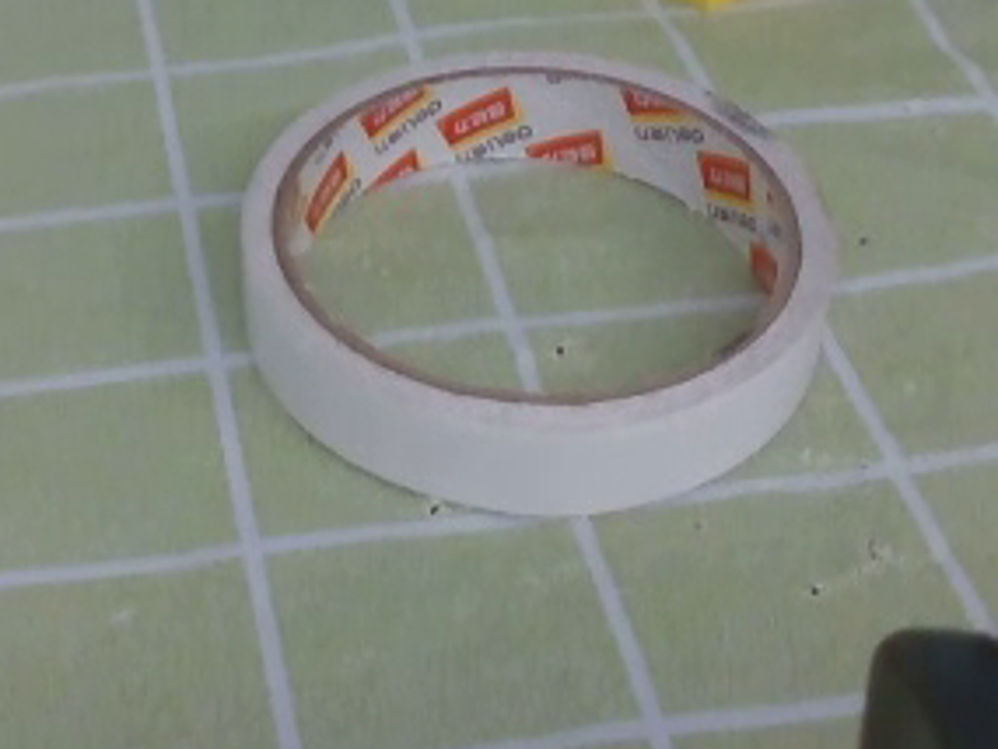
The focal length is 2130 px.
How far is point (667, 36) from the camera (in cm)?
43.6
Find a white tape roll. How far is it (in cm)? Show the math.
Location: (544, 456)
Opposite edges: (246, 283), (831, 283)
Apparent size = 831 - 246 = 585 px
True size ≈ 9.5 cm
Distance = focal length × true size / apparent size = 2130 × 9.5 / 585 = 34.6 cm
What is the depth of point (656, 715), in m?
0.304
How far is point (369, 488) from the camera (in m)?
0.340
